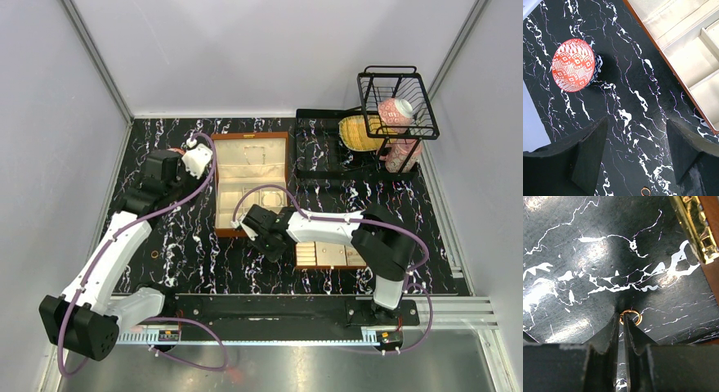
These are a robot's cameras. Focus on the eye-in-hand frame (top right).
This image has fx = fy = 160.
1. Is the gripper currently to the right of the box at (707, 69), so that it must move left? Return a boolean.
false
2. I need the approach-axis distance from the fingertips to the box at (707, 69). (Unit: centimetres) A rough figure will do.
16cm
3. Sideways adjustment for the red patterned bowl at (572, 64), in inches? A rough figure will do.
left 6in
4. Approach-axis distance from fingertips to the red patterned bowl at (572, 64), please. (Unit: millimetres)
236mm
